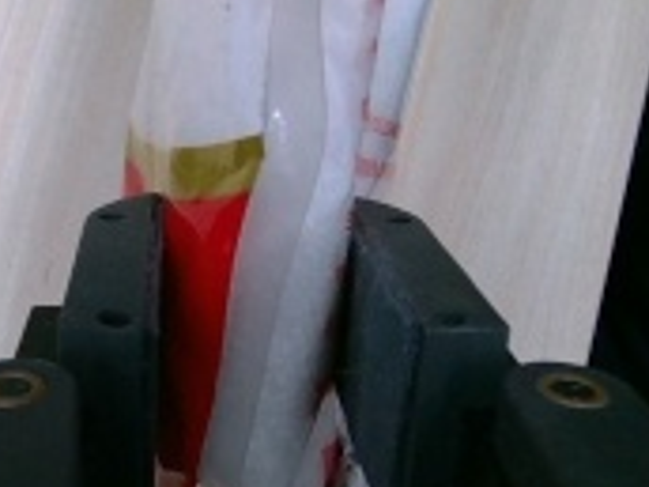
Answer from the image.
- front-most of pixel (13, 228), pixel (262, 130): pixel (262, 130)
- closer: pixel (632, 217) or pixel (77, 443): pixel (77, 443)
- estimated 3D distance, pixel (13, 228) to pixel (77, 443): 9 inches
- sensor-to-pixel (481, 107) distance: 12 inches
